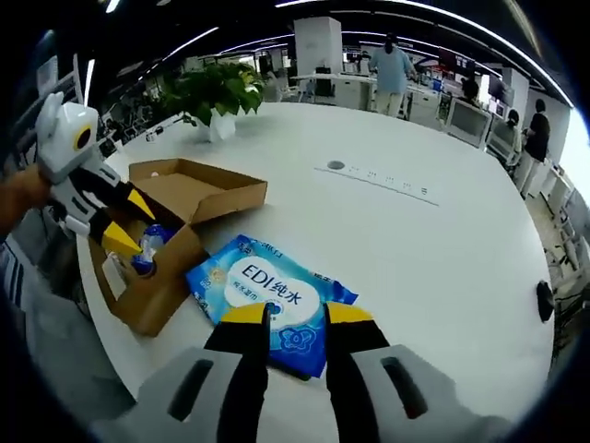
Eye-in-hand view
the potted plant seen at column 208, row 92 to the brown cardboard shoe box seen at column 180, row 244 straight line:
50.4 centimeters
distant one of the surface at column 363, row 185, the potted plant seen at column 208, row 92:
The potted plant seen at column 208, row 92
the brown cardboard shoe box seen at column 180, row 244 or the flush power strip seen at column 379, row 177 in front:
The brown cardboard shoe box
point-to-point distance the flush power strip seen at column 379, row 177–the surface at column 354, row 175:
5.7 centimeters
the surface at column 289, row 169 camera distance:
43.4 centimeters
